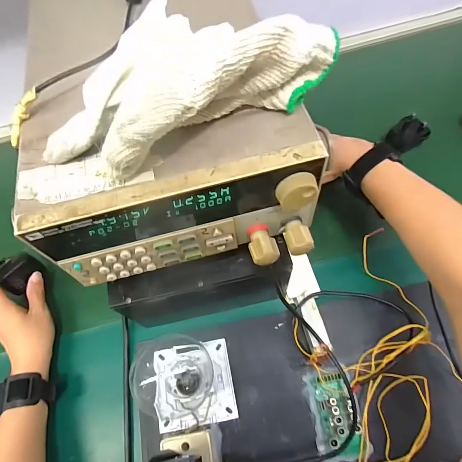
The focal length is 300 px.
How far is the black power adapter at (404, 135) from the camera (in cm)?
45.5
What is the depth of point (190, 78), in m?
0.17
